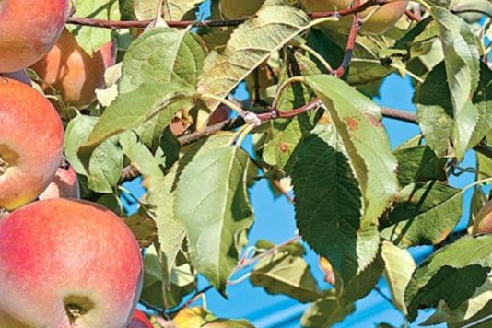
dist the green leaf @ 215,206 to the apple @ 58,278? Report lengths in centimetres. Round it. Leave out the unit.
9
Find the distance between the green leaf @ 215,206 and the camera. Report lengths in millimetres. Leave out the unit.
900
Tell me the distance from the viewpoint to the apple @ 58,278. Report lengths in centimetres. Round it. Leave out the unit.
87
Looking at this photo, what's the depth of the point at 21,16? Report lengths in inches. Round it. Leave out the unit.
37
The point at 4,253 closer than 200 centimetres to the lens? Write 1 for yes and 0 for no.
1
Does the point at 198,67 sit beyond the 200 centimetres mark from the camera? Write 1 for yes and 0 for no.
0
